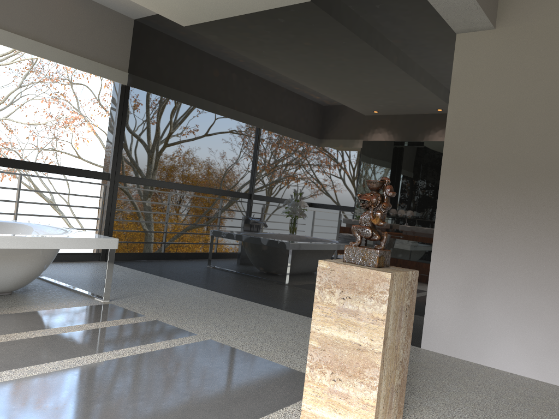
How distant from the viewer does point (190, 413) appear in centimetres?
201

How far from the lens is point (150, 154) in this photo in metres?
5.56

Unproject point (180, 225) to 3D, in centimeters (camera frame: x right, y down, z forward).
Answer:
(-105, 22, 517)

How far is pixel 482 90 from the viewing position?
3.40 meters

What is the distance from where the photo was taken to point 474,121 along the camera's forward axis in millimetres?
3422

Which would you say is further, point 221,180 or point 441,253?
point 221,180

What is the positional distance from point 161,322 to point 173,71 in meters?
3.11

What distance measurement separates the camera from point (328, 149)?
4.13m

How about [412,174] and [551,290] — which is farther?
[412,174]

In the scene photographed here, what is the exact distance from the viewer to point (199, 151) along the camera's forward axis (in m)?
5.08

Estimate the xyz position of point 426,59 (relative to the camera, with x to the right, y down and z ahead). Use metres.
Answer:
(1.11, -1.10, 3.67)

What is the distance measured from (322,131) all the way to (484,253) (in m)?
1.66

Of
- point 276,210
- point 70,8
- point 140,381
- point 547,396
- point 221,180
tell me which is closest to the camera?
point 140,381

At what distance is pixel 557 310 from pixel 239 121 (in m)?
3.12

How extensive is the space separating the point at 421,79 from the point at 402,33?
1.39ft

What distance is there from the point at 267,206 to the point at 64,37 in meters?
3.01

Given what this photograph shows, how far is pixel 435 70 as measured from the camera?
11.9 feet

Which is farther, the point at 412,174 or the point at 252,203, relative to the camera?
the point at 252,203

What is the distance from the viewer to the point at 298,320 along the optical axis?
13.0ft

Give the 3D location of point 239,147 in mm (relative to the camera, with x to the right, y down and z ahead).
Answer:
(-393, -565, 4747)

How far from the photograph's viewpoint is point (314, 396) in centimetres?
199

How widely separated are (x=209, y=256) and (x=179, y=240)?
0.47m

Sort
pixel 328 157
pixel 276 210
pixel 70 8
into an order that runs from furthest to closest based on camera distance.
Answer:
pixel 70 8, pixel 276 210, pixel 328 157
